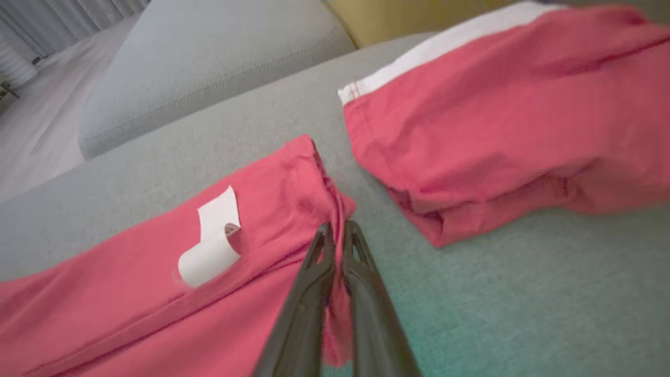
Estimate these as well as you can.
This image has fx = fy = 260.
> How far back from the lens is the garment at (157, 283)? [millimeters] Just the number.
147
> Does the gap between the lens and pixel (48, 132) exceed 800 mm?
Yes
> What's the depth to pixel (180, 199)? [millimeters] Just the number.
204
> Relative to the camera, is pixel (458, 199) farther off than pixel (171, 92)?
No
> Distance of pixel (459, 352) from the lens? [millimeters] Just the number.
118
